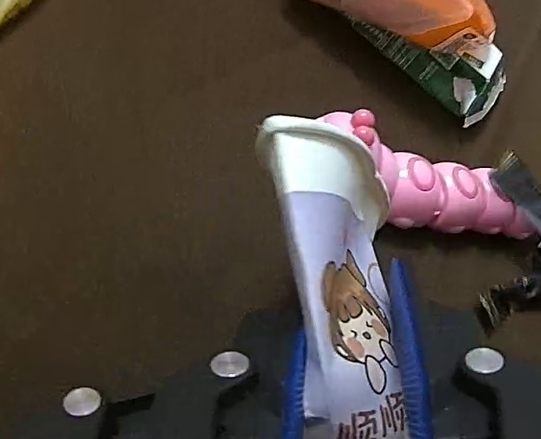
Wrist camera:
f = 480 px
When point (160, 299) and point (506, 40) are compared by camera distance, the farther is point (506, 40).
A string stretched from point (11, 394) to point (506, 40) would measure forty-two centimetres.
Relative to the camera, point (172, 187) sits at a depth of eighteen centimetres.
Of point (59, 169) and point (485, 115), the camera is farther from point (485, 115).
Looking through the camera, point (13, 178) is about fifteen centimetres away.
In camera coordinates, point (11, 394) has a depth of twelve centimetres.
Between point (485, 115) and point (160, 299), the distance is twenty-three centimetres.
